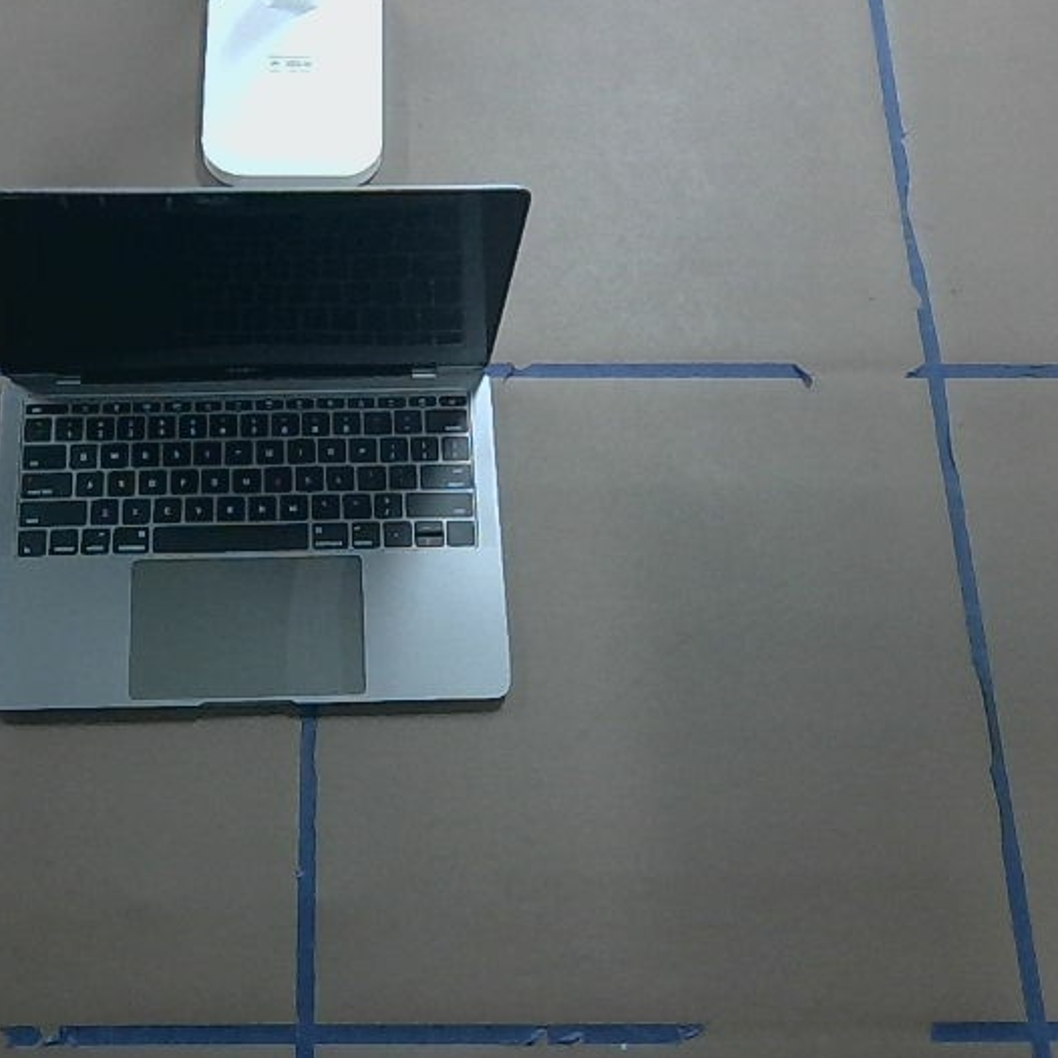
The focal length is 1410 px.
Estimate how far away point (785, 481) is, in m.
0.873
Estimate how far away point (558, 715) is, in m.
0.820
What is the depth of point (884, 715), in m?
0.821
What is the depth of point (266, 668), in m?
0.819
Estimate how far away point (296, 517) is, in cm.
85.3
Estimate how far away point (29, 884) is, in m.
0.785
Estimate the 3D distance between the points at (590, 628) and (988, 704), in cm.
23.4
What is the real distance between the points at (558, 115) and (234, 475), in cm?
35.1
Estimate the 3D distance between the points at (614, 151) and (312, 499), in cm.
33.3
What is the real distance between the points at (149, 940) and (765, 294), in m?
0.561
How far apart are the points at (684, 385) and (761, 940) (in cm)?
34.1
